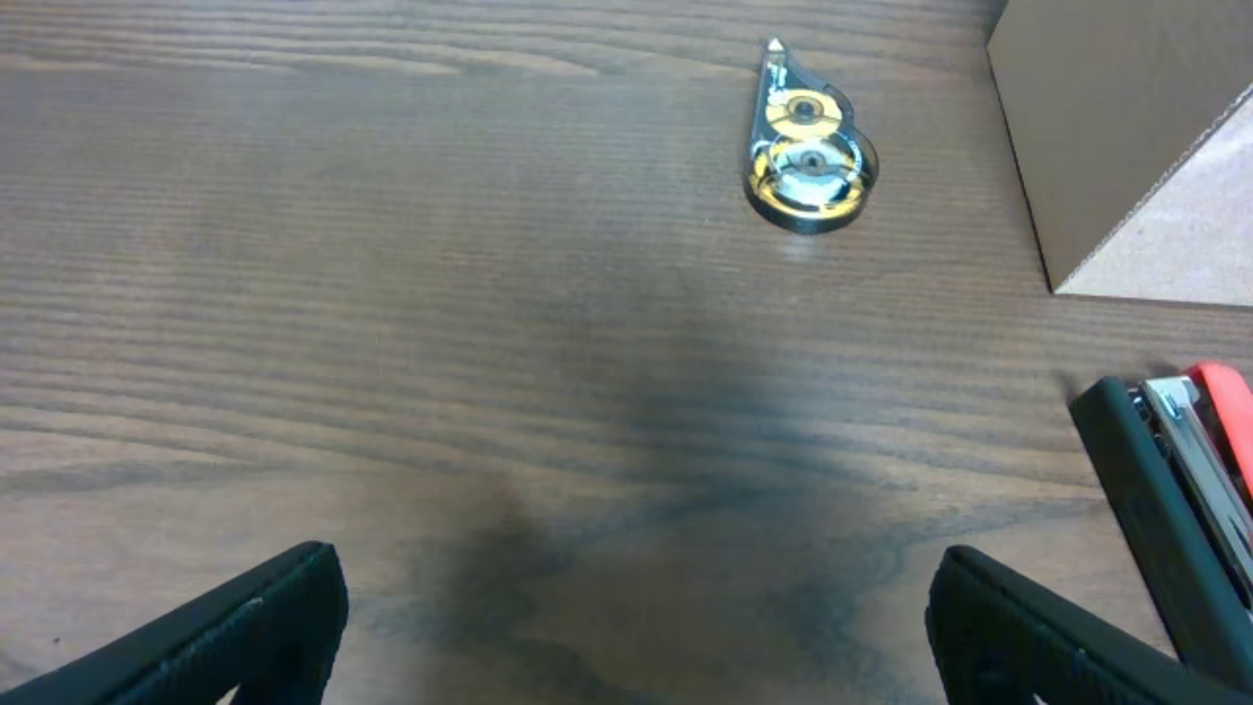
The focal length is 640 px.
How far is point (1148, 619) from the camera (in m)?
0.17
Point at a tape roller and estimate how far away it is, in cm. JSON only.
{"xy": [811, 169], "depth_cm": 22.8}
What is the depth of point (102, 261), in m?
0.23
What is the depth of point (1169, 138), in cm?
16.9
